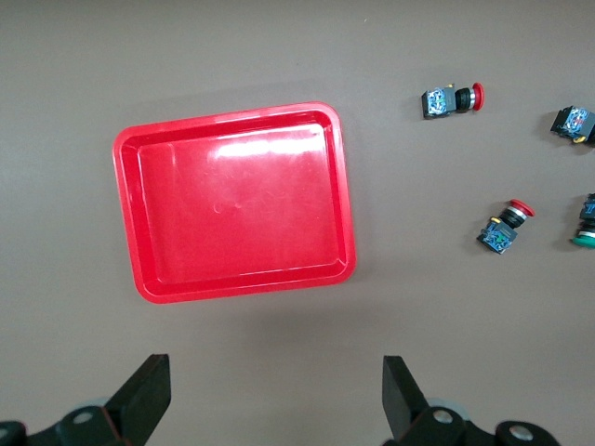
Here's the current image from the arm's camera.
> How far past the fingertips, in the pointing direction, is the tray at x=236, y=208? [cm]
39.4 cm
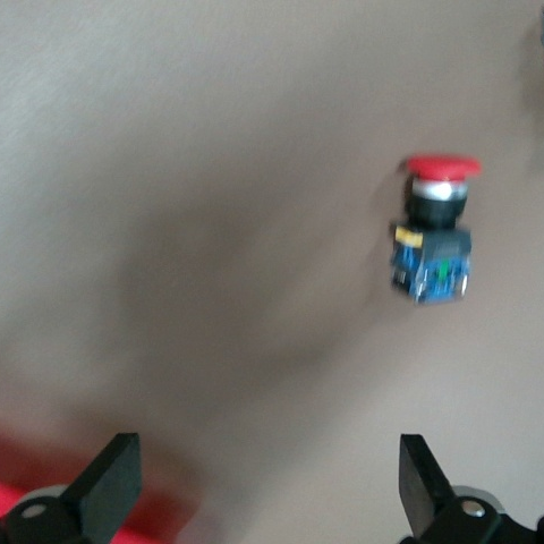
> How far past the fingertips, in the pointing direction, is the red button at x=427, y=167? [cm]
8.3 cm
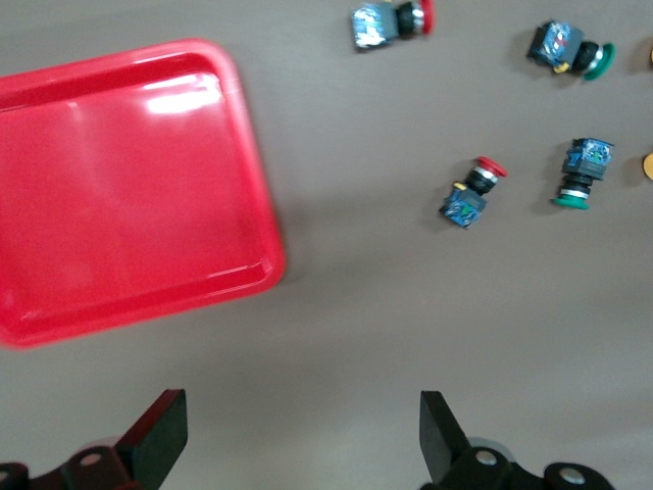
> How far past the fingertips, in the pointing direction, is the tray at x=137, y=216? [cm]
27.7 cm
